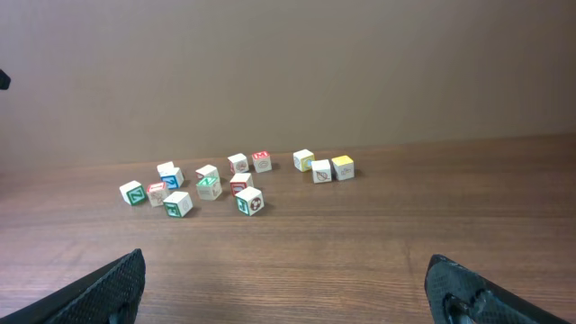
Question: How far from the camera would you say the pale wooden cube seen at (x=248, y=197) is?
Answer: 44.2 cm.

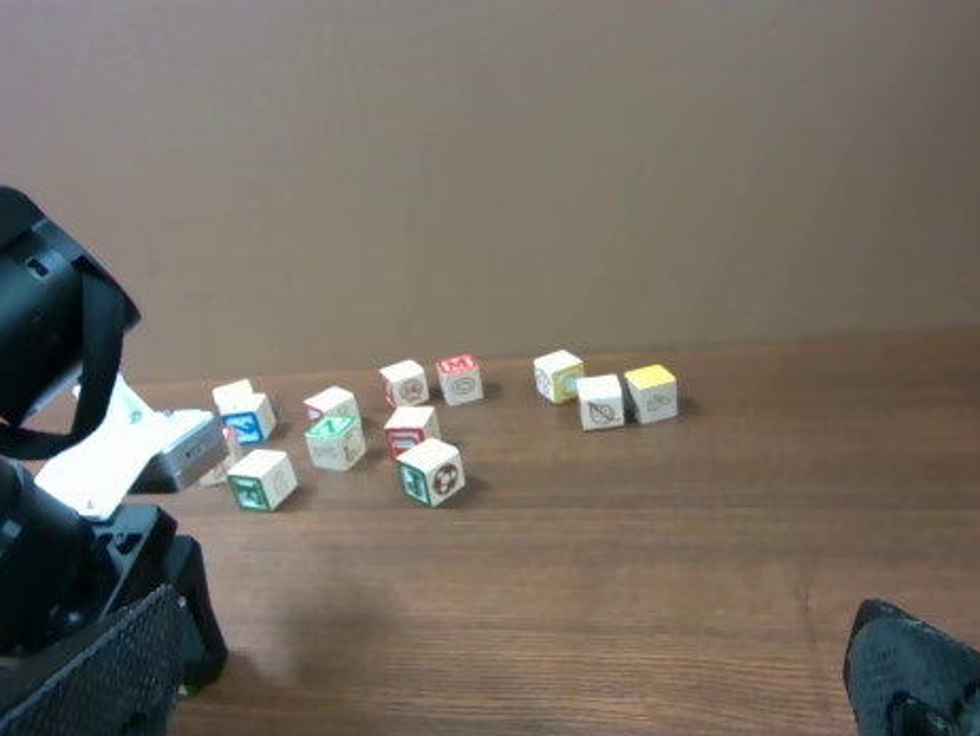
Question: How far from the camera would you say the pale wooden cube seen at (x=429, y=463) is?
Answer: 44.2 cm.

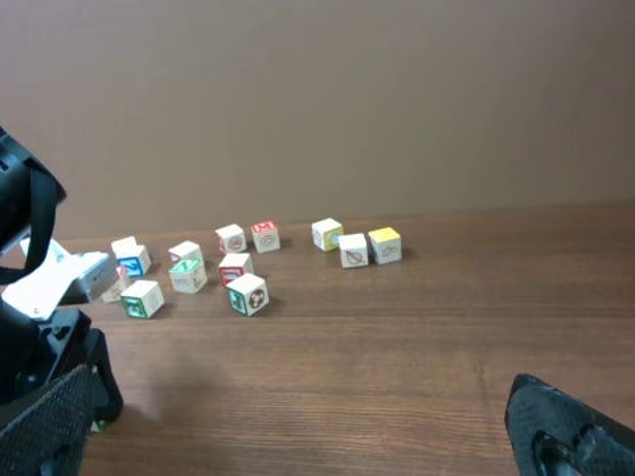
Question: How far from the camera would you say the pale wooden cube seen at (x=246, y=288) is?
Answer: 44.2 cm.

